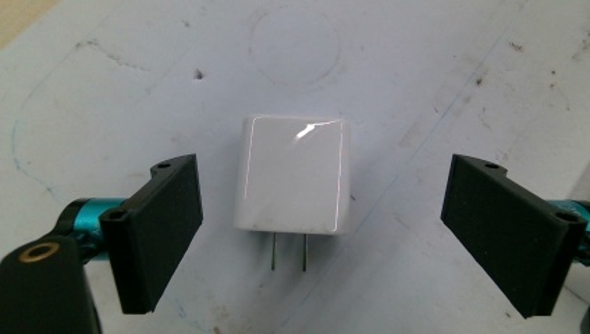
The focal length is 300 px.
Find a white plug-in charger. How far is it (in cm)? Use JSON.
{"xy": [294, 177], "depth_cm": 12.3}
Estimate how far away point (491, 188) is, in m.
0.08
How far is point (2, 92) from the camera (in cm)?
15.6
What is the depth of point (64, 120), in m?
0.15
